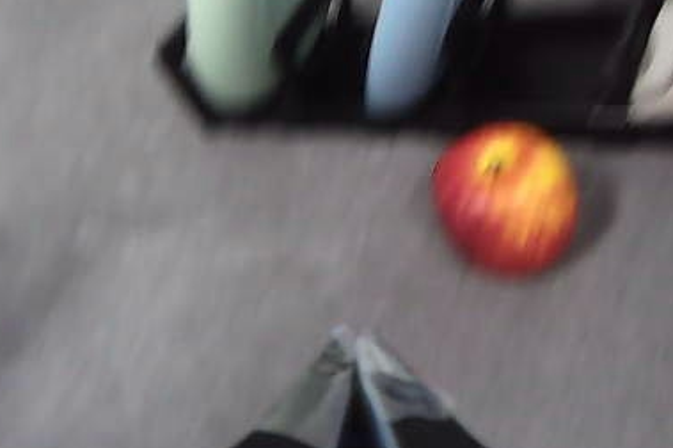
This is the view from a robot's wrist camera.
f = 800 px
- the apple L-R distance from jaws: Right 7.1 cm.
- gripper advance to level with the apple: 23.7 cm.
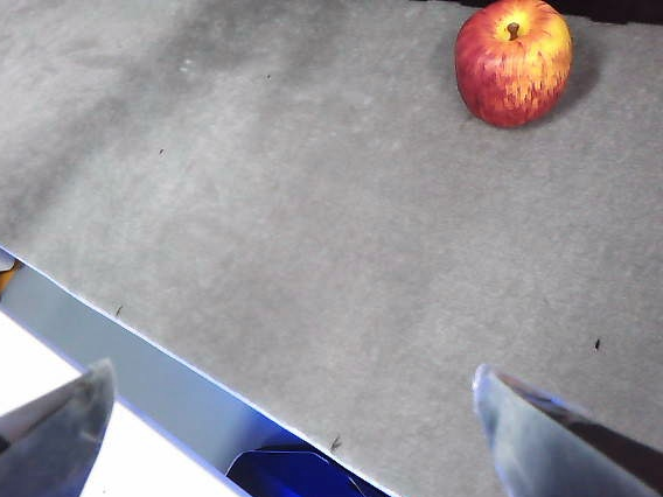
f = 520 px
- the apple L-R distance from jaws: Right 12.8 cm.
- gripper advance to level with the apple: 22.6 cm.
